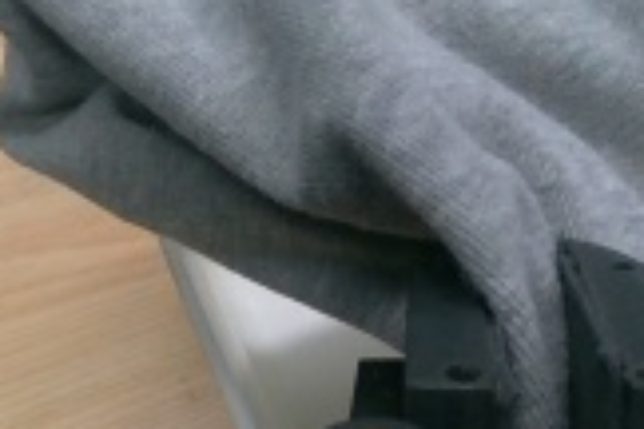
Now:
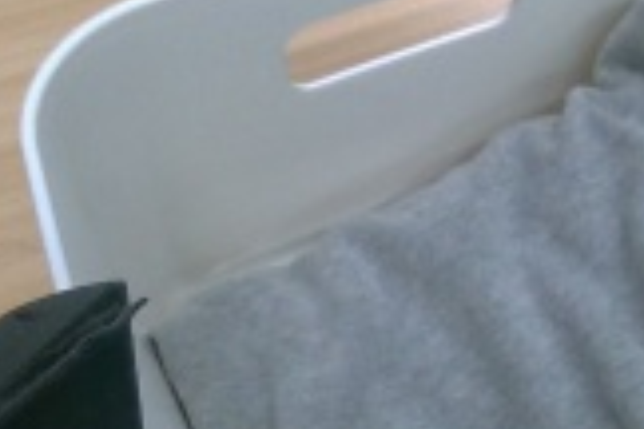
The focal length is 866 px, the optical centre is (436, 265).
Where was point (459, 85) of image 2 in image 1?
hidden
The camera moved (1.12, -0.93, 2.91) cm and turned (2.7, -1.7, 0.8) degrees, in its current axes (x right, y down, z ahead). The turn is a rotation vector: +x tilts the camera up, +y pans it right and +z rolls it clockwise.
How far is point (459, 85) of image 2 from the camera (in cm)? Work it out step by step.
In image 1: hidden, so can't triangulate
Estimated depth: about 25.8 cm
